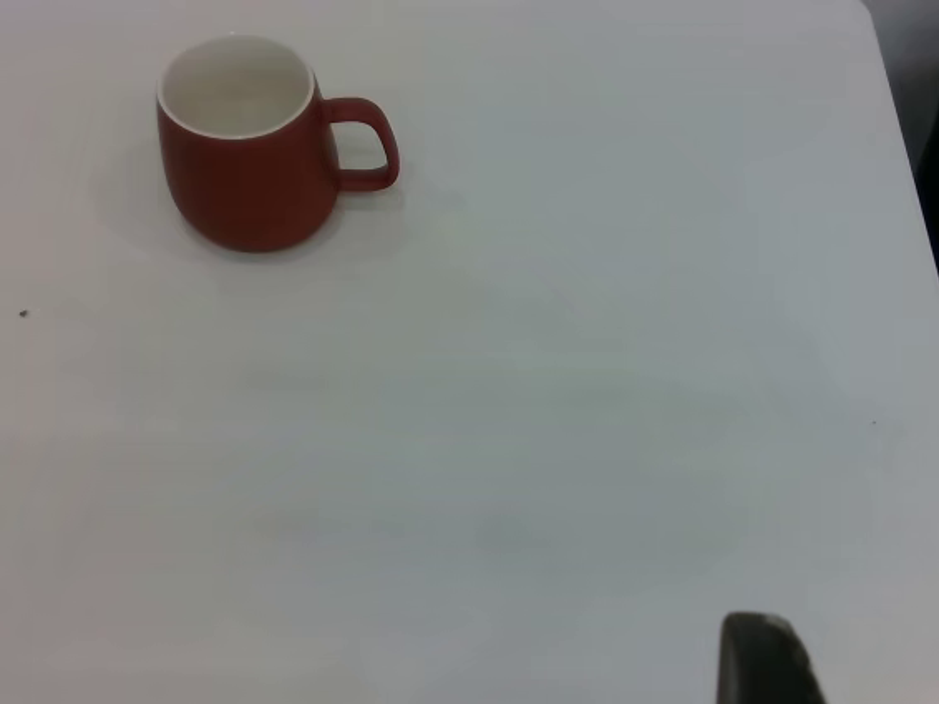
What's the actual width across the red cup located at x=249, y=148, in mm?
97 mm
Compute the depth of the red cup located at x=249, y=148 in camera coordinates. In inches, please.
19.1 in
